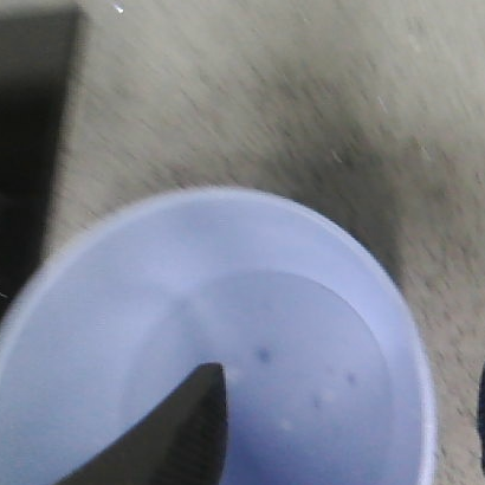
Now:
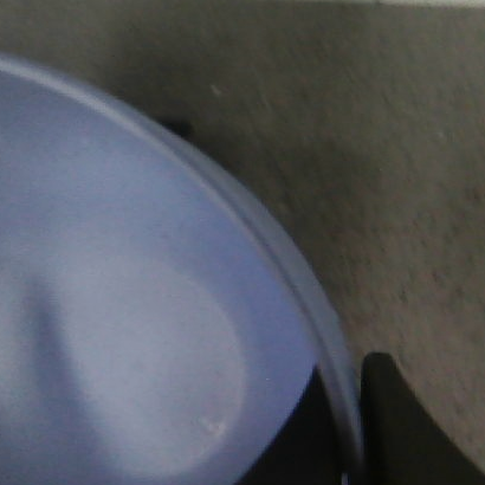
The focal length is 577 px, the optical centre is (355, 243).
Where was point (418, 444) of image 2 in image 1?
on the gripper
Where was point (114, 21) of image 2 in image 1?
out of view
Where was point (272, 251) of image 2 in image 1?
moved
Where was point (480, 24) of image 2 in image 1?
out of view
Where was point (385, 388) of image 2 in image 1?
on the gripper
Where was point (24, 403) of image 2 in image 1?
out of view
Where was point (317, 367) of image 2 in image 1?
on the gripper
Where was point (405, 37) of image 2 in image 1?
out of view
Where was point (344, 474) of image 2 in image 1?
on the gripper
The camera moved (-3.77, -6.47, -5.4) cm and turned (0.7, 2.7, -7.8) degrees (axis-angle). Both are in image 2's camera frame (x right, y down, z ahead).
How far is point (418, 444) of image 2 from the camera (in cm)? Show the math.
In image 1: it moves with the camera, so can't triangulate
Depth ≈ 8.1 cm
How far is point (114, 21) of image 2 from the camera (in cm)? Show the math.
In image 1: out of view, so can't triangulate
Depth ≈ 39.1 cm
